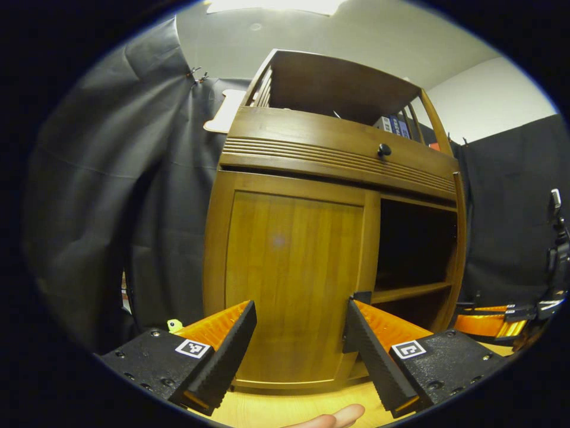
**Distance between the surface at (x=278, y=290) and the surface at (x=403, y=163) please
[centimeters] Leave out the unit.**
34

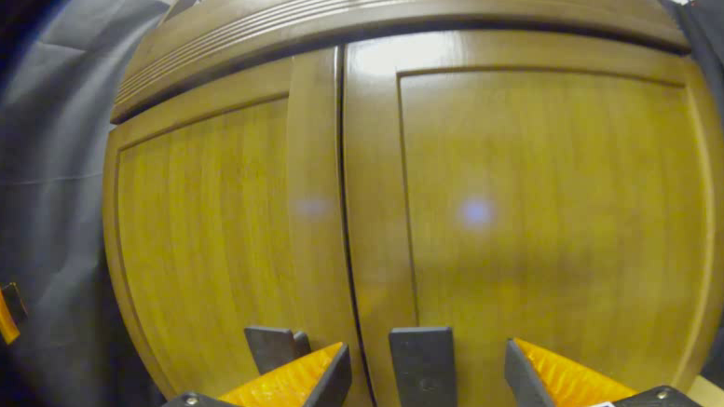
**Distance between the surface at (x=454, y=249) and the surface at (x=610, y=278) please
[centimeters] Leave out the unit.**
10

